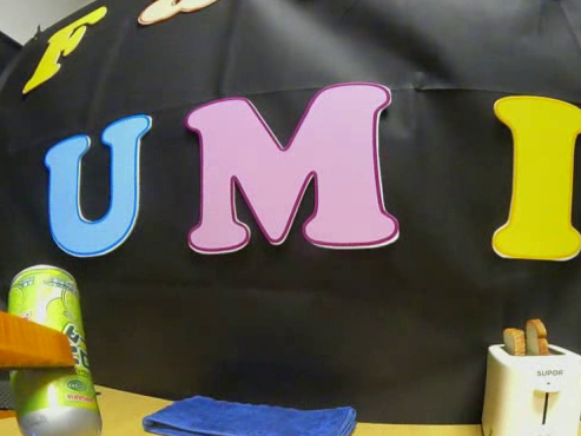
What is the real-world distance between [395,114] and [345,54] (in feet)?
0.664

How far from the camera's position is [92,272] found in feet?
2.786

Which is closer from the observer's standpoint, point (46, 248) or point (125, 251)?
point (125, 251)

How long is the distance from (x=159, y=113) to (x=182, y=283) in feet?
1.488

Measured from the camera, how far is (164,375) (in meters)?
0.775

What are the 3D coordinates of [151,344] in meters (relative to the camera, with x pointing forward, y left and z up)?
(0.788, 0.328, -0.311)

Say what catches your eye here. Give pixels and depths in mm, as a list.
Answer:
- folded blue terry cloth (249,424): 599 mm
- boxy cream toaster (533,400): 355 mm

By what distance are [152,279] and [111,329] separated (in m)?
0.202

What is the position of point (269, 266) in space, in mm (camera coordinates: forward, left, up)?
(716, 41, -104)

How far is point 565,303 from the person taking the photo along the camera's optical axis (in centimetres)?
51.1

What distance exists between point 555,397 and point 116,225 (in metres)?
0.919

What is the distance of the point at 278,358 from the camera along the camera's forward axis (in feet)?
2.290

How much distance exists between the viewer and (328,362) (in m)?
0.668

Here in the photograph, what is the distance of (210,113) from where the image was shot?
2.610 feet

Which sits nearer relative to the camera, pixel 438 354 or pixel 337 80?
pixel 438 354

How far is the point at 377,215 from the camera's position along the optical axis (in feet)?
2.143

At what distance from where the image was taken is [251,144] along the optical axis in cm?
75.1

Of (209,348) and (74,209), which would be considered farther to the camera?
(74,209)
